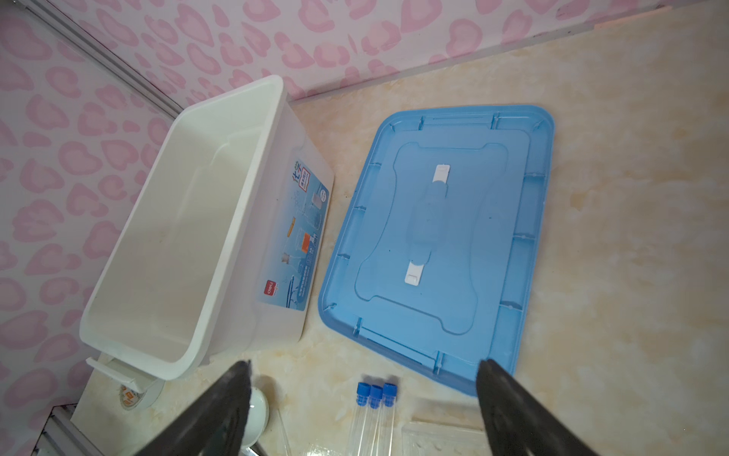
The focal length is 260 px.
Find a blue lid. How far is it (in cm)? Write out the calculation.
Location: (426, 288)
Edge pixels: (410, 367), (462, 107)
Span in pixels = √((462 - 410)² + (367 - 107)²) = 265 px
Physical span ≈ 33.8 cm
Distance from the camera = focal length · physical span / span in pixels = 260 · 33.8 / 265 = 33.2 cm
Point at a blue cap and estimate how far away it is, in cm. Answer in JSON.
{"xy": [363, 387], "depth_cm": 29.9}
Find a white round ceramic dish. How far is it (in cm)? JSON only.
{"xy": [256, 421], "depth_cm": 33.8}
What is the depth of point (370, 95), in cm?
49.1
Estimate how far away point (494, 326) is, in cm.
26.9
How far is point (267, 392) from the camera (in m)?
0.36
